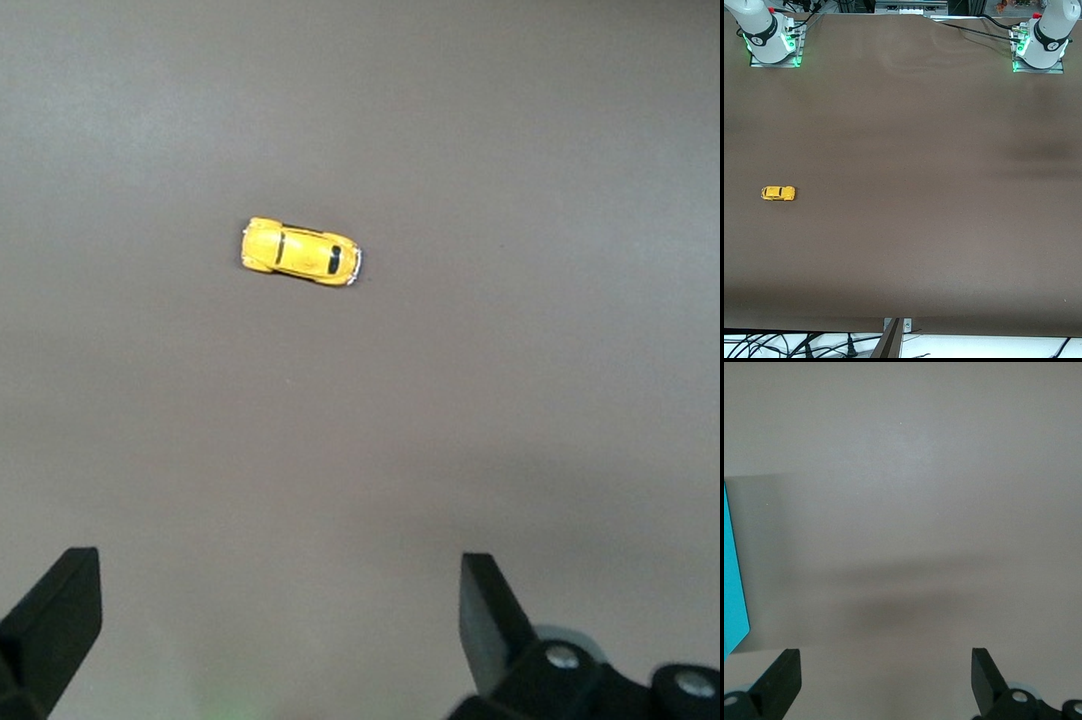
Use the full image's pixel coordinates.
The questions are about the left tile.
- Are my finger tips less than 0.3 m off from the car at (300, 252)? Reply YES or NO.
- NO.
